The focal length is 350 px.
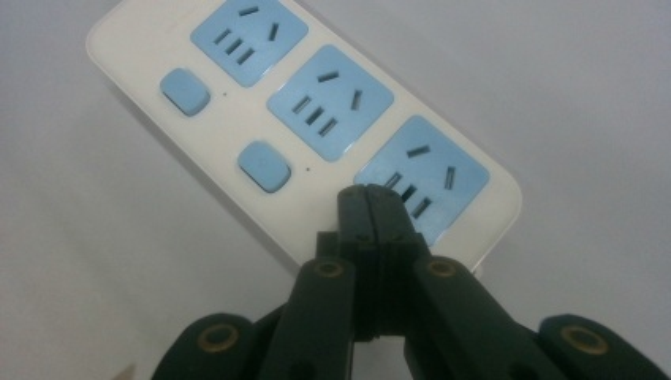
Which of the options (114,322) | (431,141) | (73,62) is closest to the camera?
(431,141)

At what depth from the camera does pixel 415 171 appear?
11.6 centimetres

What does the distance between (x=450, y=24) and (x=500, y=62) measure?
0.096 ft

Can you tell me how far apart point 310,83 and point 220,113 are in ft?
0.112

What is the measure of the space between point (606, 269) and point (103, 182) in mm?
213

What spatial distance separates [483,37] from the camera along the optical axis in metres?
0.158

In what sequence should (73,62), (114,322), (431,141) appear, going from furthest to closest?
(73,62)
(114,322)
(431,141)

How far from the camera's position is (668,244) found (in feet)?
0.448

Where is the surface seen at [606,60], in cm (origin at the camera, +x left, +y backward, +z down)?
(-12.2, -15.3, -5.8)

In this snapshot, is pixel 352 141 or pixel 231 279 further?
pixel 231 279

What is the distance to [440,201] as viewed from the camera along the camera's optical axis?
0.114m

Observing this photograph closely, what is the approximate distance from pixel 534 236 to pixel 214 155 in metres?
0.128

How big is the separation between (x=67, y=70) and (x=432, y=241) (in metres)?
0.183

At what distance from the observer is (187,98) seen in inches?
4.88

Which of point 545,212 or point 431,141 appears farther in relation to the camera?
point 545,212

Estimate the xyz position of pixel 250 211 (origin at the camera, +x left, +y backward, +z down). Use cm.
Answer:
(2.8, -11.6, 0.7)

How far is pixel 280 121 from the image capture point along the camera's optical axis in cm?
12.2

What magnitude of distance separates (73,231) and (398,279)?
0.144 m

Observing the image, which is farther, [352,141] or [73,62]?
[73,62]

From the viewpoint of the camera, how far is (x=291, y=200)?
0.116 metres

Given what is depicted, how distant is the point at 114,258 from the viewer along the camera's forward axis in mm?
144

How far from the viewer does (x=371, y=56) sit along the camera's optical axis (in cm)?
15.7

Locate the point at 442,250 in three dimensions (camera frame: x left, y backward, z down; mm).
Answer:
(-35, -111, 20)
